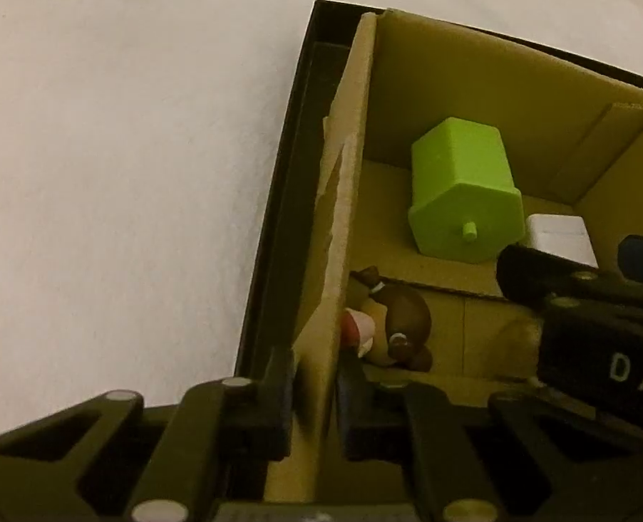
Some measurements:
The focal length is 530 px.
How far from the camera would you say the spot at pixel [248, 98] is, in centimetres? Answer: Maybe 29.7 centimetres.
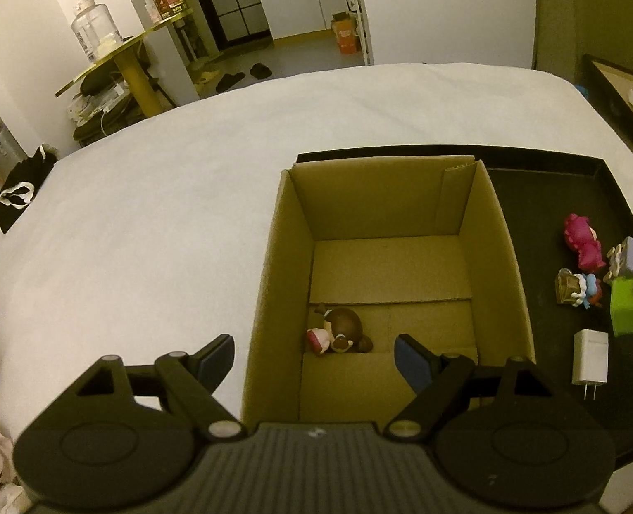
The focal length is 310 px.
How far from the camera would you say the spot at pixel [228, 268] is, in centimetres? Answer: Maybe 30.7 centimetres.
